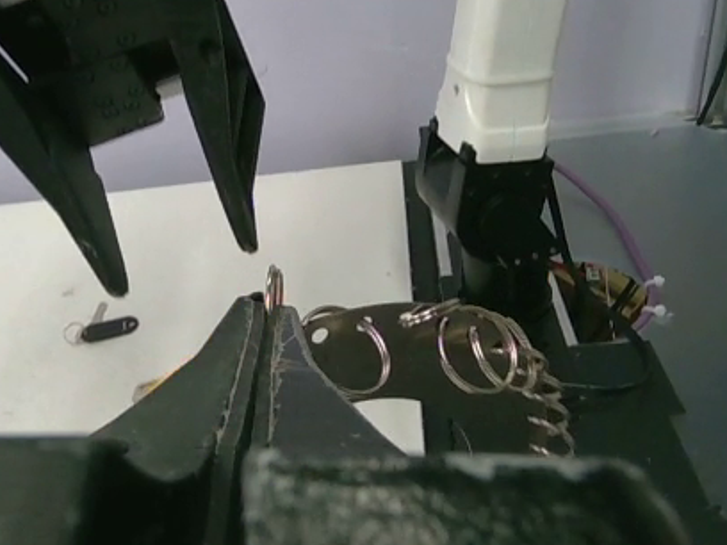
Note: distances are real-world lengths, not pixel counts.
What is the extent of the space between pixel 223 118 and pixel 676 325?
0.39 metres

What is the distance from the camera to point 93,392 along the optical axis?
0.53 metres

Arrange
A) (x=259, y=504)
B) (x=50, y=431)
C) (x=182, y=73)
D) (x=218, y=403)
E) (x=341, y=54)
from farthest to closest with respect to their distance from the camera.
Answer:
(x=341, y=54) → (x=50, y=431) → (x=182, y=73) → (x=218, y=403) → (x=259, y=504)

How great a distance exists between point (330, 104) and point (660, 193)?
34.0 centimetres

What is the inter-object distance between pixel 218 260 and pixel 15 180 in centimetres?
36.1

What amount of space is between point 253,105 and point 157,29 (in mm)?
59

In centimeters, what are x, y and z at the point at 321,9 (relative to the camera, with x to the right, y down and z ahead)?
(-4.3, -26.8, 70.0)

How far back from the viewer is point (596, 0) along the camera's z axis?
68.9 cm

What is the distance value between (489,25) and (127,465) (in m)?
0.39

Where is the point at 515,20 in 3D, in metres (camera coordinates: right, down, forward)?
(0.084, -0.140, 0.391)

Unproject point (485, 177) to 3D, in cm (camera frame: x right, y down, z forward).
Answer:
(7.4, -5.9, 43.7)

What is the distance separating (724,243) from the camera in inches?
23.27

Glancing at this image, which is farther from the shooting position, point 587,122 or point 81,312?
point 587,122

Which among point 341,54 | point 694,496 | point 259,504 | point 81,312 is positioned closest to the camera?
point 259,504

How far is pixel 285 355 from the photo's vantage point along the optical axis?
0.11 metres

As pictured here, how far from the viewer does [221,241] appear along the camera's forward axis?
669 millimetres

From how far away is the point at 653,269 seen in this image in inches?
22.57

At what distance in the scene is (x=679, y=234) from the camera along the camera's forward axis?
605 millimetres

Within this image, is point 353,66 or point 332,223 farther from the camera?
point 353,66

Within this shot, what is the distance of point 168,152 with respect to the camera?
0.80m

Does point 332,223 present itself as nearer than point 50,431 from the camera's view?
No

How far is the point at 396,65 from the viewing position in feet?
2.42

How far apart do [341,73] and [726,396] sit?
1.552 feet
